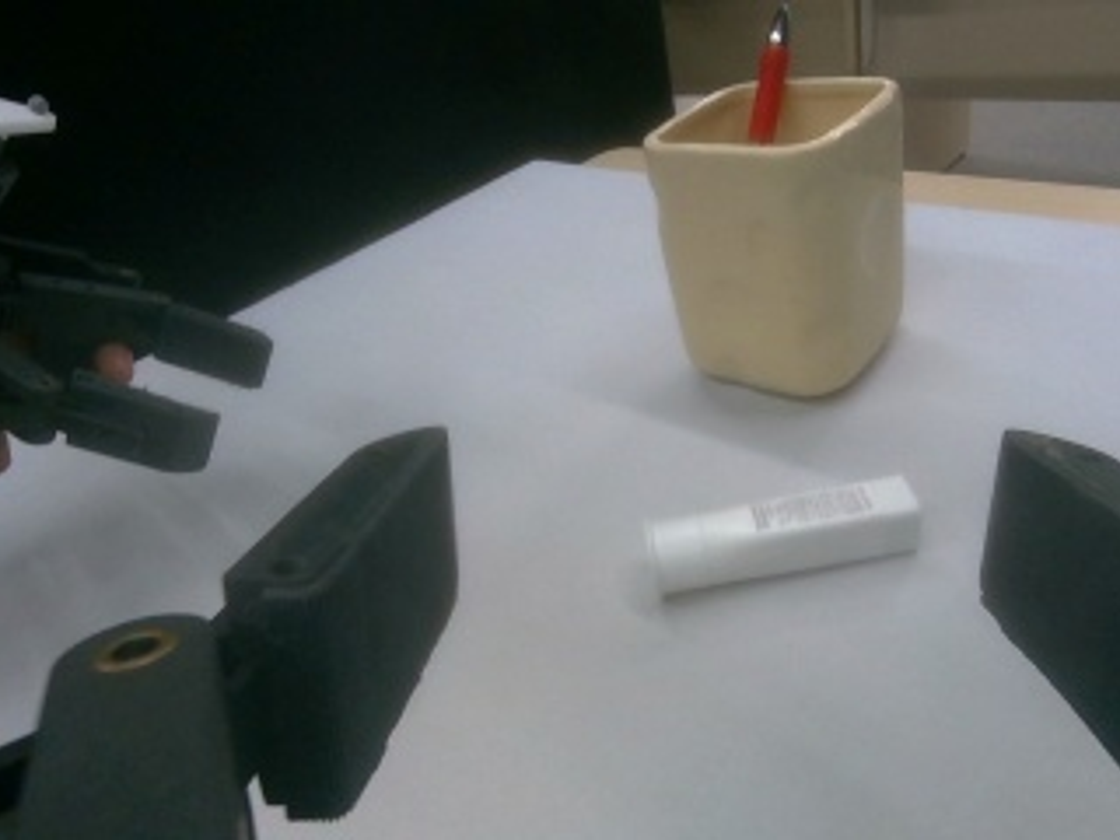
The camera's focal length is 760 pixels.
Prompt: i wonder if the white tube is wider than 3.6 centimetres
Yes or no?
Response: No

